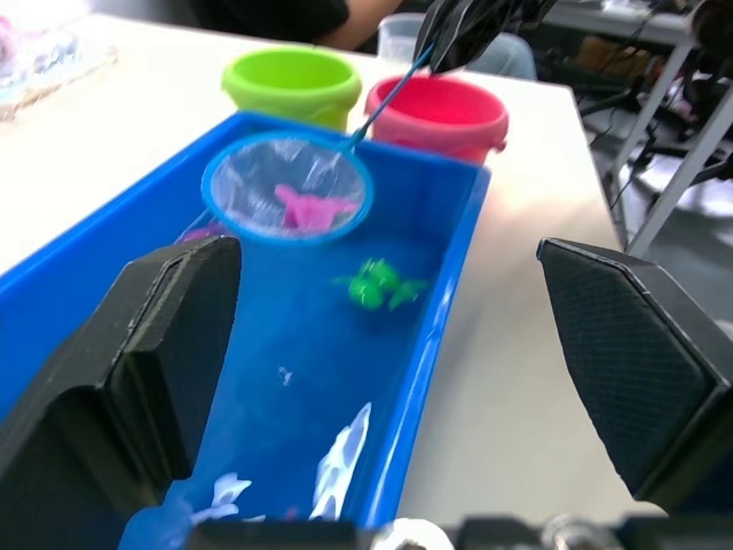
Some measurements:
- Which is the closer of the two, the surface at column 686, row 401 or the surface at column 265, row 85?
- The surface at column 686, row 401.
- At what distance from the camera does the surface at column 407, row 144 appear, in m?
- 0.310 m.
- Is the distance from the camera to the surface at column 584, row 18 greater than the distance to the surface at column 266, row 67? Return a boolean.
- True
